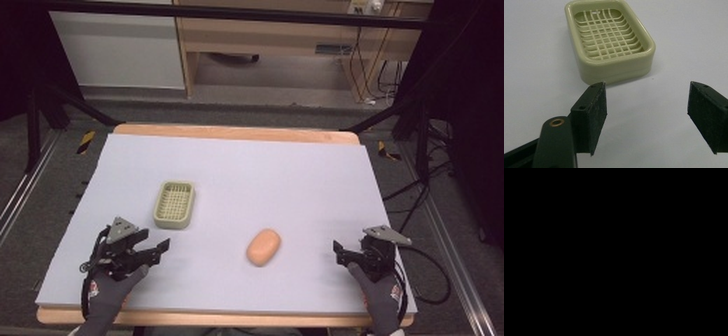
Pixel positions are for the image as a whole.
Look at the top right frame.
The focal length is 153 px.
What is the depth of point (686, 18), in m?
0.271
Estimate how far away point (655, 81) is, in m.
0.179
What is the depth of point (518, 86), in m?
0.155
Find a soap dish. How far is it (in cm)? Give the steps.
Location: (610, 38)
Opposite edges: (574, 46), (645, 29)
Size in pixels = √((645 - 574)² + (46 - 29)²) = 73 px
Physical size ≈ 8.4 cm
Depth = focal length · physical size / size in pixels = 153 · 8.4 / 73 = 17.6 cm
